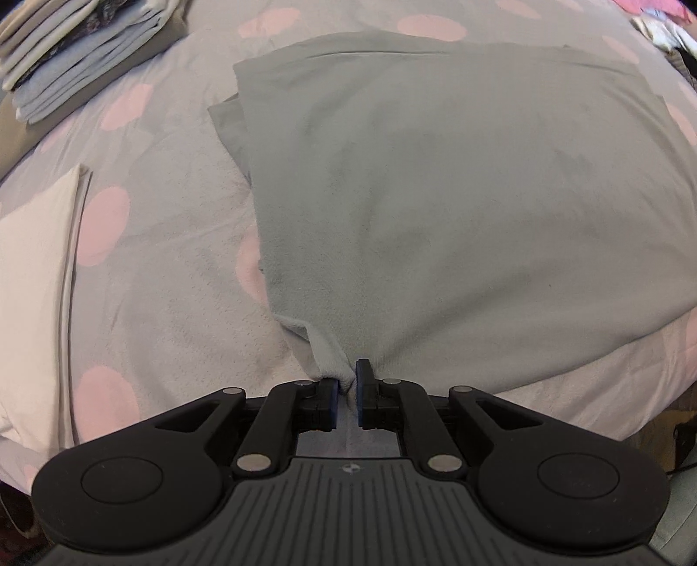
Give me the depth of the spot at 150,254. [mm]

~194 mm

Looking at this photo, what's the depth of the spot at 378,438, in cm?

~15.7 cm

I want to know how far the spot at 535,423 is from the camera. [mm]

~72 mm

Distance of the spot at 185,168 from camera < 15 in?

yes

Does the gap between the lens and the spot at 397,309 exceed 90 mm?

yes

